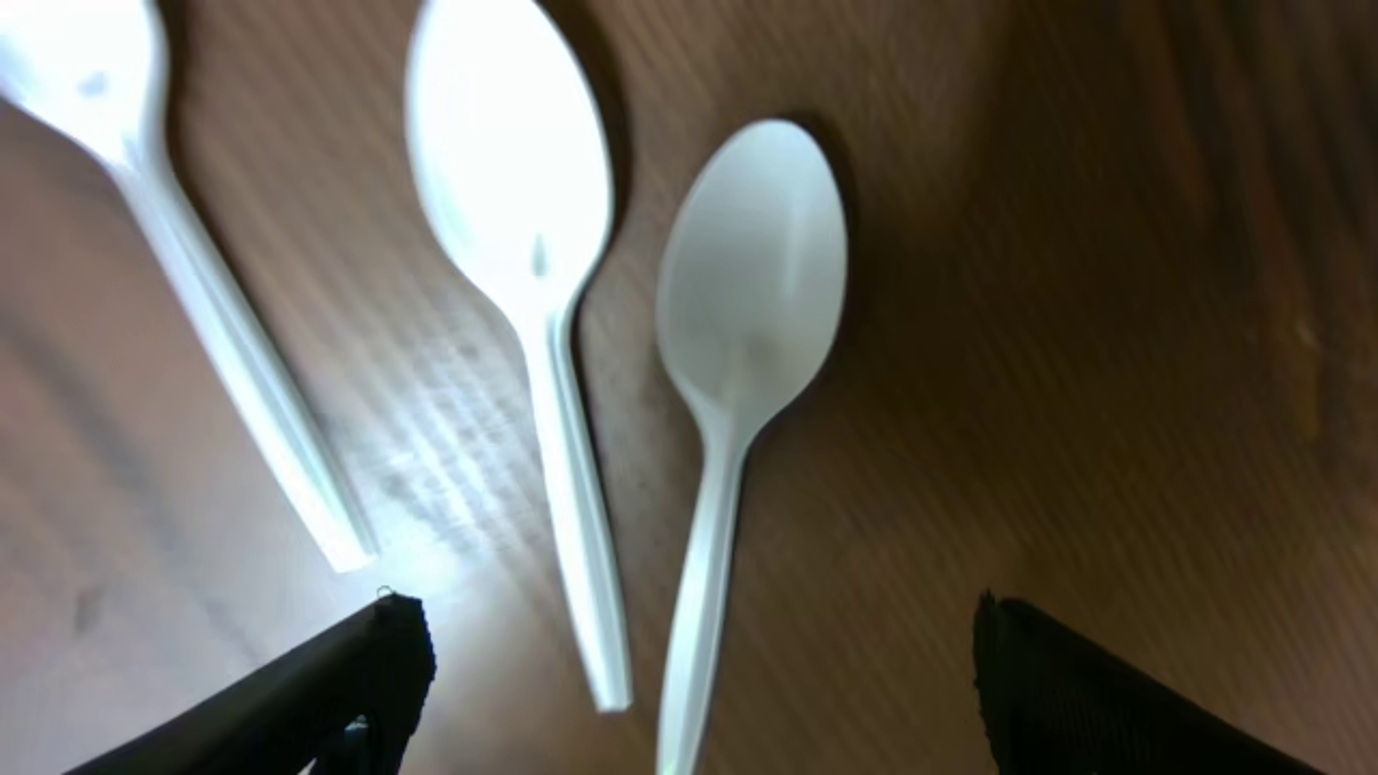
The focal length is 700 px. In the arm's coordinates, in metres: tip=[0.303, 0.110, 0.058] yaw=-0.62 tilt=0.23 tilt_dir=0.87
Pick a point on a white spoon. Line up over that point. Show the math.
White spoon: at (82, 46)
Spot straight below the gripper: (685, 464)
Error right in the image: about -0.121 m
Error up in the image: about 0.088 m
Image right, in the arm's axes = (cos(yaw), sin(yaw)) = (cos(-0.62), sin(-0.62)) = (0.814, -0.581)
Image up, in the arm's axes = (-sin(yaw), cos(yaw)) = (0.581, 0.814)
Move = error right * image right + error up * image up = -0.121 * (0.814, -0.581) + 0.088 * (0.581, 0.814) = (-0.047, 0.142) m
Target = tip + move = (0.303, 0.110) + (-0.047, 0.142) = (0.256, 0.252) m
Distance to move = sqrt((-0.047)^2 + 0.142^2) = 0.150 m
Lined up already (within 0.02 m)? 0.150 >= 0.02, so no
